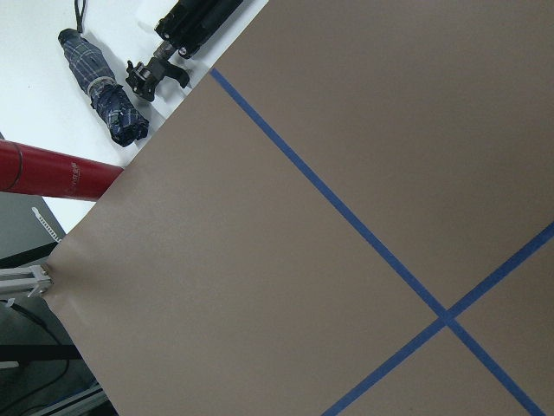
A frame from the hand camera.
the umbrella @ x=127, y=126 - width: 5.2cm
